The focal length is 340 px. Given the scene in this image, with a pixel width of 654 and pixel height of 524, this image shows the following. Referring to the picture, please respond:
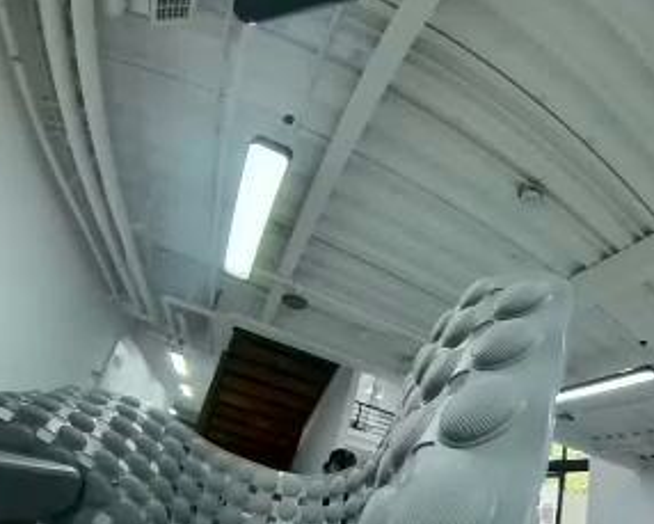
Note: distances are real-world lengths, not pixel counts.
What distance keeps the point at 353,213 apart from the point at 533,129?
112.7cm

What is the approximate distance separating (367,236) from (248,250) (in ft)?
2.534

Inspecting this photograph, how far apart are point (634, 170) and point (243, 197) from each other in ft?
6.248

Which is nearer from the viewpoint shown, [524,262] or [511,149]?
[511,149]

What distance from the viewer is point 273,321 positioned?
316.7 cm

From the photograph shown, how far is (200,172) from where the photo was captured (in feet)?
7.024

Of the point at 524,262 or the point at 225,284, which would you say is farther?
the point at 225,284

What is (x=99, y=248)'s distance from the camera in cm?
271.5

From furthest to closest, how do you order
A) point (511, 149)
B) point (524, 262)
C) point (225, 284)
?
point (225, 284)
point (524, 262)
point (511, 149)

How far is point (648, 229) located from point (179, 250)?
3.261m

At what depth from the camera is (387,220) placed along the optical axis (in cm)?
216.7

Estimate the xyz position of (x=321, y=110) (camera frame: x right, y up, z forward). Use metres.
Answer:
(-0.035, 0.727, 1.687)

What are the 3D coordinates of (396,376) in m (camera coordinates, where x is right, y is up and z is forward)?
(0.717, -1.165, 3.372)

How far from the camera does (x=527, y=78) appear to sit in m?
1.279

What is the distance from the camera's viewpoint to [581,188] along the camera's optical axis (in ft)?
5.064

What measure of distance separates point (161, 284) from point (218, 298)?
1.811 feet

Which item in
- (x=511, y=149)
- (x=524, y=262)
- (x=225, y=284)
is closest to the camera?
(x=511, y=149)

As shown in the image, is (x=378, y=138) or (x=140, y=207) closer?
(x=378, y=138)

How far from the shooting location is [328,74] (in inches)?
60.60

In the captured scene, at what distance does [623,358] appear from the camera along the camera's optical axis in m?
2.347

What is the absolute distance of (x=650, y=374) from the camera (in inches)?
74.57

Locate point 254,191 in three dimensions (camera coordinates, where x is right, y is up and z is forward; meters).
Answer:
(-0.342, 0.342, 1.701)

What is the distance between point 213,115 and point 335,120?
634 millimetres
